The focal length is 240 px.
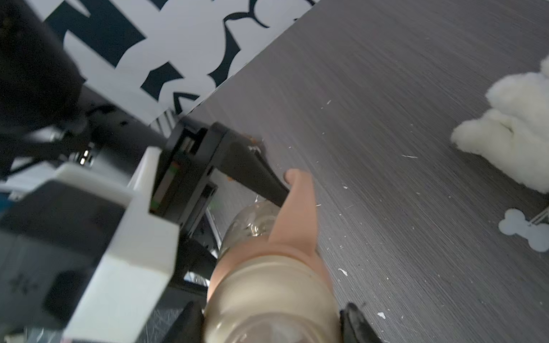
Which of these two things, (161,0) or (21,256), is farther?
(161,0)

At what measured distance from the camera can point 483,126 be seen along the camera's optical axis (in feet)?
1.080

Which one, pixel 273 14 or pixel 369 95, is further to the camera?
pixel 273 14

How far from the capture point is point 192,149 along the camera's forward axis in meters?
0.147

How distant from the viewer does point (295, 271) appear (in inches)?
3.68

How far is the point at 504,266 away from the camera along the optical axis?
31.4cm

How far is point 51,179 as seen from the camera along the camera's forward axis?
0.274 feet

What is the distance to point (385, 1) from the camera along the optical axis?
0.529m

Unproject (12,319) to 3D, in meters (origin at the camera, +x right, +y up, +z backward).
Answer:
(-0.070, -0.037, -0.066)

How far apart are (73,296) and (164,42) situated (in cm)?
61.9

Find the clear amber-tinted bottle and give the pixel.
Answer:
[250,220]

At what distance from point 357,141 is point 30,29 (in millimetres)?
431

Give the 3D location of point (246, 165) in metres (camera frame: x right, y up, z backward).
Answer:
(-0.017, 0.003, -0.146)

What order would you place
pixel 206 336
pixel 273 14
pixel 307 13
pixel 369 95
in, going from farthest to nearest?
pixel 273 14 → pixel 307 13 → pixel 369 95 → pixel 206 336

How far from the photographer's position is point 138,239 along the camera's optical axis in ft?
0.264

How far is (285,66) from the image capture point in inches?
22.86

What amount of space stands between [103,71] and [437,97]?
68.1 cm

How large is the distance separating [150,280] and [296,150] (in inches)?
17.12
